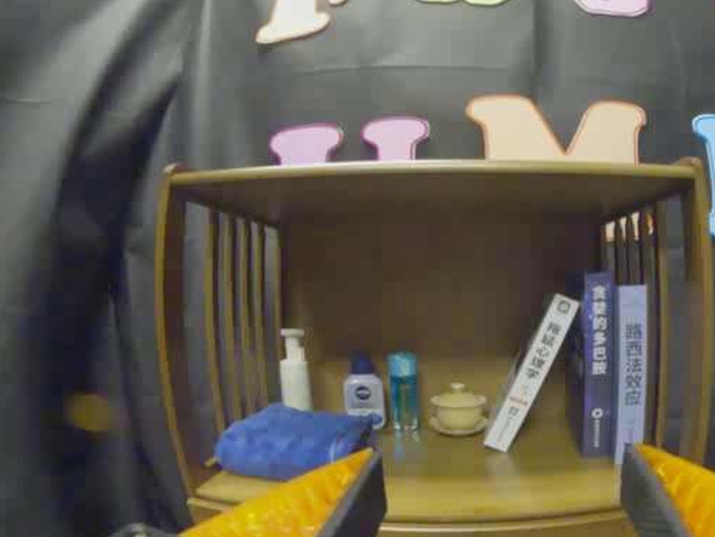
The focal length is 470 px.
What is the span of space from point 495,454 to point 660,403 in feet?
0.74

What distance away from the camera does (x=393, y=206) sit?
594 mm

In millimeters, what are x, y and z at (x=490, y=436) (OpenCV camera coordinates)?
(160, 251, 554)

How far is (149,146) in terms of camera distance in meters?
0.91

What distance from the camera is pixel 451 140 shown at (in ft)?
2.66

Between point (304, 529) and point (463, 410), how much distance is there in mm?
562

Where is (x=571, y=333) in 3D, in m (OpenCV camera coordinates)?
(0.292, 0.105, 0.591)

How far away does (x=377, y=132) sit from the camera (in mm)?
836

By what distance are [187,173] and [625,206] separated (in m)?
0.53

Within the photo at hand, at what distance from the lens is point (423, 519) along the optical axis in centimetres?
39.9

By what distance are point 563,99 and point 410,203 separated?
0.49 metres

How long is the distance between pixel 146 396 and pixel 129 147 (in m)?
0.55

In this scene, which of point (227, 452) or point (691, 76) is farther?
point (691, 76)

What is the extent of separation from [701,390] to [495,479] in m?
0.26

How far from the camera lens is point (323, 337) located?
2.515 ft

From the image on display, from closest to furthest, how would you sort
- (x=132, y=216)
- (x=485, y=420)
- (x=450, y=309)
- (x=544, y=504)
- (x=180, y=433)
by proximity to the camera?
(x=544, y=504)
(x=180, y=433)
(x=485, y=420)
(x=450, y=309)
(x=132, y=216)

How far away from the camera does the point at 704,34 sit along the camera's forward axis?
769 mm

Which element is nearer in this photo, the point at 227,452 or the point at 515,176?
the point at 515,176

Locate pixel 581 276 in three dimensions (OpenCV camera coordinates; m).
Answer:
(0.267, 0.010, 0.516)

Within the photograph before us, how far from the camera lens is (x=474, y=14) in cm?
86.0

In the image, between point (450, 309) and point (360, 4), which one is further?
point (360, 4)

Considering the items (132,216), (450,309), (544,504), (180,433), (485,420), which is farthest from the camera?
(132,216)

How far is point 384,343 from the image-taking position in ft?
2.44
